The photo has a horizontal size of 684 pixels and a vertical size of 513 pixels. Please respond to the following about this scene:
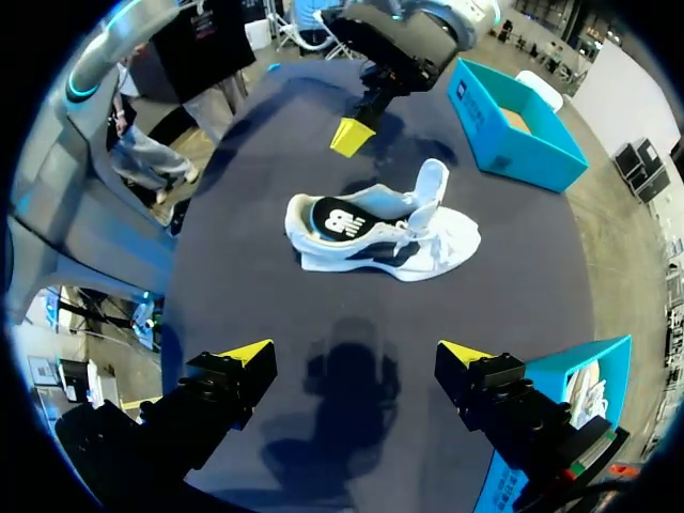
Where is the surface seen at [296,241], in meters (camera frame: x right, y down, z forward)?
(-0.077, -0.028, 0.280)

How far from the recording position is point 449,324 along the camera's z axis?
32.2 cm

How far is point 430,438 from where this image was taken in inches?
10.35

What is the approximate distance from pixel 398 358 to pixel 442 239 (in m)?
0.182

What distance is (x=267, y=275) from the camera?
346mm

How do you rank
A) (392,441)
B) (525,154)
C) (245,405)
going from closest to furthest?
(245,405) → (392,441) → (525,154)

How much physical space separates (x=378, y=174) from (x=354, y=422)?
0.431 metres

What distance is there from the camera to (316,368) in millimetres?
303

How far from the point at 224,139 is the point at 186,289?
15.53 inches

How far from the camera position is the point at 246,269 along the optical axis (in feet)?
1.140

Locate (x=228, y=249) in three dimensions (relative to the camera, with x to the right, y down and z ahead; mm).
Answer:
(-232, -24, 359)

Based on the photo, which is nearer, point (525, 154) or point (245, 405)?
point (245, 405)

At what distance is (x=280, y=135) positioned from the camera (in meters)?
0.448

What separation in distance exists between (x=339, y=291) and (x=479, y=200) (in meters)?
0.325

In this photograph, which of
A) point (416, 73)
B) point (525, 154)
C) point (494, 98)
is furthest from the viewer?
point (494, 98)

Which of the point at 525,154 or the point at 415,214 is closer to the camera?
the point at 415,214

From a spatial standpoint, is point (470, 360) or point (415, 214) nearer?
point (470, 360)

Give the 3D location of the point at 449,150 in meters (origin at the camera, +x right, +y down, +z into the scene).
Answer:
(0.210, -0.255, 0.435)

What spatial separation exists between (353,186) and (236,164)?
27.9 cm

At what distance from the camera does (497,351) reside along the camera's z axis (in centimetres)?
30.5

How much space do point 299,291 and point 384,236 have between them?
0.161 m

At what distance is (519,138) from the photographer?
0.300 m

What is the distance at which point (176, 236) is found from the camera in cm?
81.7
